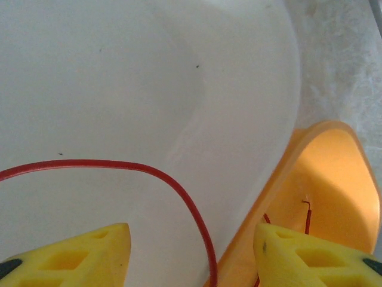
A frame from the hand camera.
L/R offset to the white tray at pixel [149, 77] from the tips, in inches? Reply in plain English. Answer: The side-to-side move that centers the gripper on the white tray at pixel [149, 77] is 1 inch to the left.
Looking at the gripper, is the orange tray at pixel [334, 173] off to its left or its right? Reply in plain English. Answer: Relative to my fingers, the orange tray at pixel [334, 173] is on my right.
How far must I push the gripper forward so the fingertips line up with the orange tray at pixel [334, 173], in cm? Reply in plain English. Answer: The approach-axis offset between the TCP and the orange tray at pixel [334, 173] is 10 centimetres.
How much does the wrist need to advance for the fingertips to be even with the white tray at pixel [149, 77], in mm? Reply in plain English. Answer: For the fingertips to be even with the white tray at pixel [149, 77], the arm must advance 70 millimetres.
